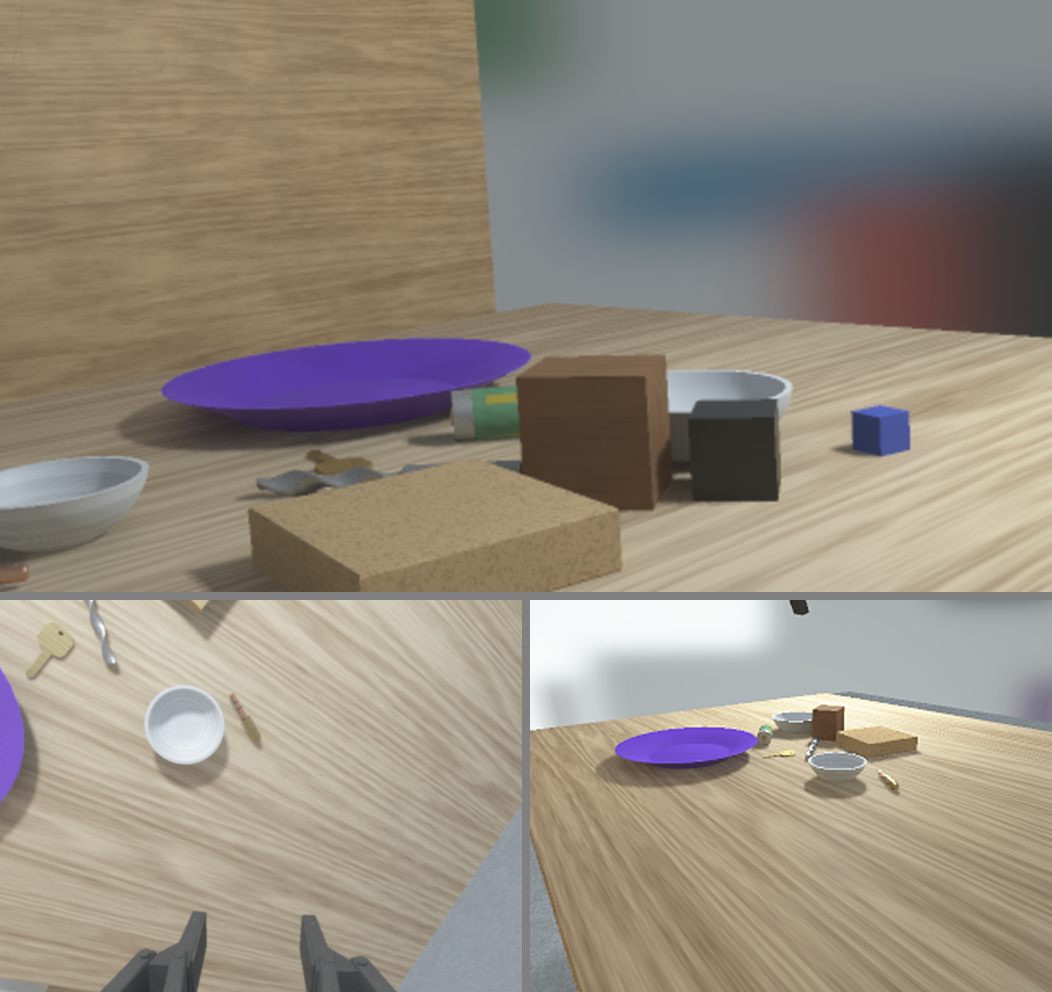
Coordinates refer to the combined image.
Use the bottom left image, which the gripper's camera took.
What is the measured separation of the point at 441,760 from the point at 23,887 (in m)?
0.55

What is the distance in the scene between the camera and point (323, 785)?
1.353 ft

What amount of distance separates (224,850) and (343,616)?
0.31 m

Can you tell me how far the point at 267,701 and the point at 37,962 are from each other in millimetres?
400

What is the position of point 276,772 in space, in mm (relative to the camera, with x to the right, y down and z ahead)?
(19, -29, 385)

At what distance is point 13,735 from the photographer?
0.883 feet

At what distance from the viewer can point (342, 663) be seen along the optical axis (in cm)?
36.7

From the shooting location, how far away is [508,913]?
211.6 cm

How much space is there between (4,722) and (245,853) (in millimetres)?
284

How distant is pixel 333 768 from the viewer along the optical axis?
1.341 ft

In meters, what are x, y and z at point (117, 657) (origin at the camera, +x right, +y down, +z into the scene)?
(-0.138, -0.132, 0.292)

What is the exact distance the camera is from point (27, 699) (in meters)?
0.28

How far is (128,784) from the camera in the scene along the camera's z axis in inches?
13.12

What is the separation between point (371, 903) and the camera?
511 mm

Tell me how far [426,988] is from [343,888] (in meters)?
2.15

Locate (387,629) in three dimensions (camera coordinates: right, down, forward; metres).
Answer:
(0.150, -0.197, 0.372)

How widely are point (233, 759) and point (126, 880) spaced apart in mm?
190

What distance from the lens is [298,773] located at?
395mm
